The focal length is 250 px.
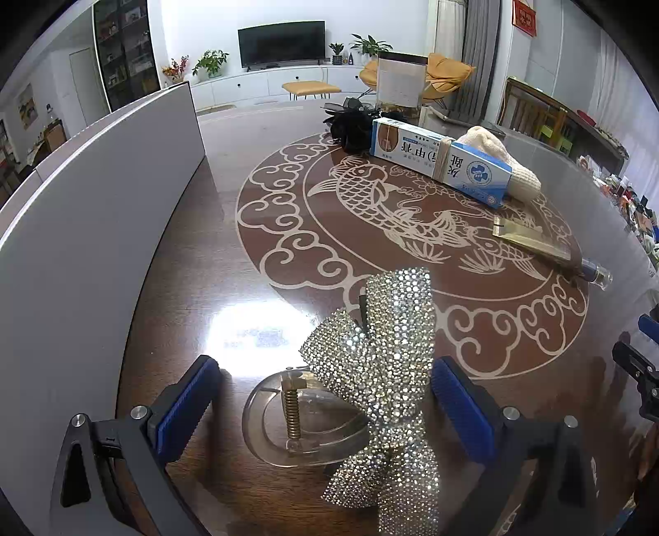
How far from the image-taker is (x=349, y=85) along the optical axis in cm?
203.5

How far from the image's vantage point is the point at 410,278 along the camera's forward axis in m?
0.104

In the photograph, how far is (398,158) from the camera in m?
0.224

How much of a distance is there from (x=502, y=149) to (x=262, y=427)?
0.967ft

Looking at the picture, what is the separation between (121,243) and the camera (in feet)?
0.392

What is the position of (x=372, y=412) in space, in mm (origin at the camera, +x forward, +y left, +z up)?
(82, -18, -45)

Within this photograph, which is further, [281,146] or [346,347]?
[281,146]

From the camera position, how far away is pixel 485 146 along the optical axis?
0.587ft

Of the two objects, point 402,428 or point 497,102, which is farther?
point 497,102

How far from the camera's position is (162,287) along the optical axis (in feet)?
0.475

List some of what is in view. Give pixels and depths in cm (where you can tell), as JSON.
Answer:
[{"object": "blue-and-white box", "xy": [441, 161], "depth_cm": 19.6}, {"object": "cream knitted glove", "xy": [524, 183], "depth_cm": 17.8}, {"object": "rhinestone bow hair clip", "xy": [383, 371], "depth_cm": 8.7}, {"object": "brown table", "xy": [198, 280], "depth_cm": 14.7}, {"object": "grey-white panel", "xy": [82, 198]}, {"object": "clear cap", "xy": [603, 278]}]

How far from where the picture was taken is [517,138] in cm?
38.6

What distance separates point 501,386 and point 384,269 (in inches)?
3.91

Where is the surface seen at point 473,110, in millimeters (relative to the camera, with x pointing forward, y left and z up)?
(1712, -1474, 1727)

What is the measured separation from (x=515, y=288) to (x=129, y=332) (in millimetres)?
261

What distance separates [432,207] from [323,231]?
0.097 m

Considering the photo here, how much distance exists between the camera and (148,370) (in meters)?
0.112

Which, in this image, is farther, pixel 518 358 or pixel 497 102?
pixel 497 102
